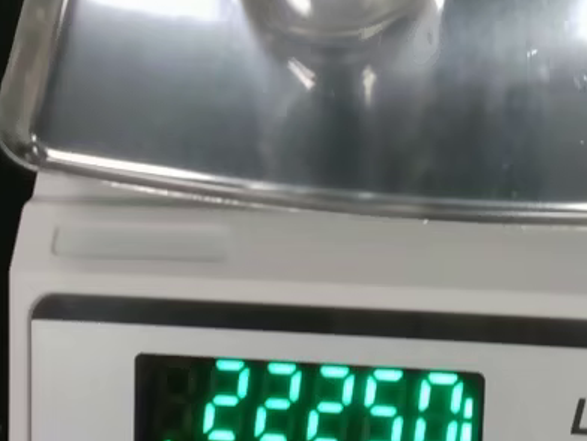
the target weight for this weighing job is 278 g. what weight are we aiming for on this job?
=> 278 g
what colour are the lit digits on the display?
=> bright green, a bit teal
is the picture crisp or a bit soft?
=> a bit soft and blurry
Any idea how far the steel weighing pan at <530, 132> is from the point at <85, 343>? Use a full sentence.
=> A string stretched from the steel weighing pan at <530, 132> to the point at <85, 343> would measure 10.8 cm.
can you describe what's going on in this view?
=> it's a close-up of a digital scale with a shiny metal pan on top and a lit number display below. something rounded and shiny sits on the pan at the top edge, but it's mostly cut off so it's hard to say what it is.
